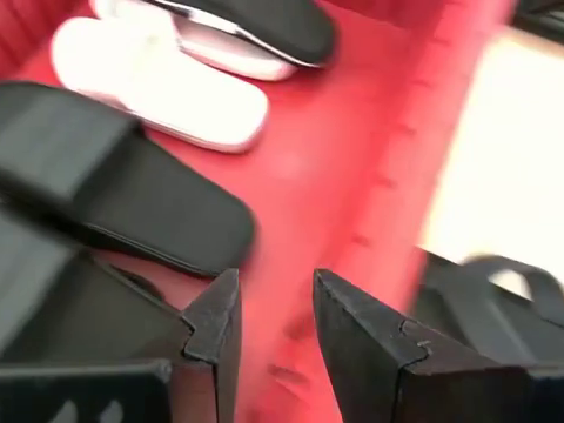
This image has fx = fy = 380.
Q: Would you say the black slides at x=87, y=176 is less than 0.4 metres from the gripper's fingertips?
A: yes
